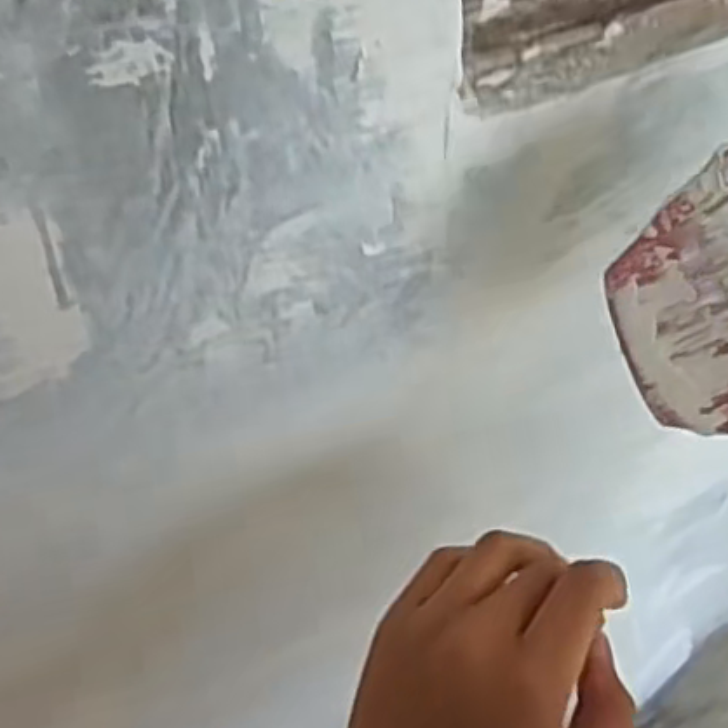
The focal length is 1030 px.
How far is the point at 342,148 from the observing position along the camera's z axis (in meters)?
0.367

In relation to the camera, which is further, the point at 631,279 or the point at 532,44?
the point at 532,44

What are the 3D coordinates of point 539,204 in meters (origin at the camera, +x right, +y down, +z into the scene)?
(0.076, -0.069, 0.436)

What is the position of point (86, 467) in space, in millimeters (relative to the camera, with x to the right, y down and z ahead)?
(-109, 39, 420)

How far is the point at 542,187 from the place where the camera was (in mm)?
430

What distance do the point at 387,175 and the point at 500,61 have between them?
75mm

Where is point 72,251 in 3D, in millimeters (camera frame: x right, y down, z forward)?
(-97, -38, 348)

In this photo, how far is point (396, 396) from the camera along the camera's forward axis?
480 millimetres

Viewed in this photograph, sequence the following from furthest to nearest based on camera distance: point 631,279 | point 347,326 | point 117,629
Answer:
point 117,629 → point 347,326 → point 631,279

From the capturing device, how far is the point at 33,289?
350mm

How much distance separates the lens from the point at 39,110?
12.16 inches

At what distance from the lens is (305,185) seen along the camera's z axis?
1.218 feet

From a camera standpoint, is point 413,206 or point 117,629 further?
point 117,629

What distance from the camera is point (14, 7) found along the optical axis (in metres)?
0.285

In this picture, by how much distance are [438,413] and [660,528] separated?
297 mm

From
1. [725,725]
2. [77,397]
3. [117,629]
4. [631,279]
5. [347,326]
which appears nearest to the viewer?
[631,279]

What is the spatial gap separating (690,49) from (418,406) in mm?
205

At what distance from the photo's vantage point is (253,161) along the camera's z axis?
1.162 ft

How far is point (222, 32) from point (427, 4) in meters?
0.074

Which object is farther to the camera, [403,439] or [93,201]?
[403,439]

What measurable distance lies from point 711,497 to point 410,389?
13.70 inches

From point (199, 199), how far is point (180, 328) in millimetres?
57

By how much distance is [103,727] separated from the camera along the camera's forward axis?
553 millimetres
